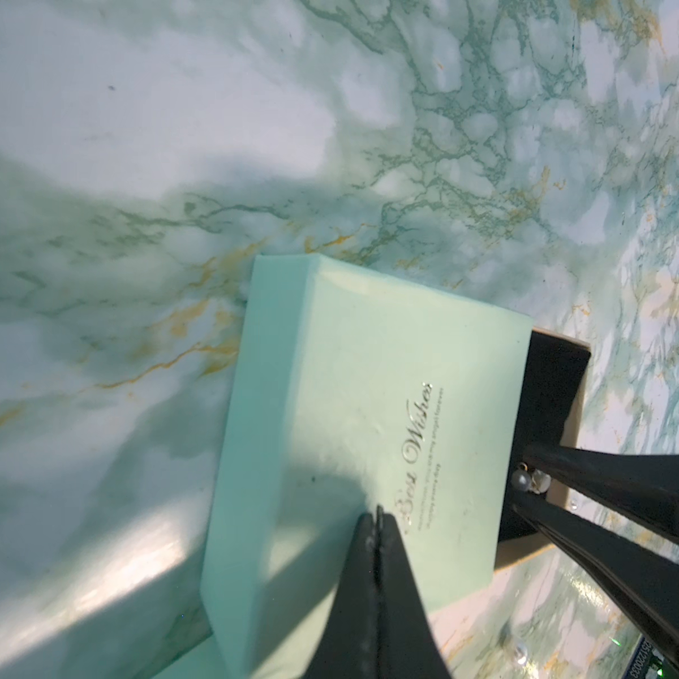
1. How far apart sideways are the gripper tips and the mint jewelry box located at 378,373, and in what direction, in centimeters? Positive means left.
-0.4
2. Along the gripper's pointing direction, would the mint jewelry box located at 378,373 lie beyond a 3.7cm advance?
nope
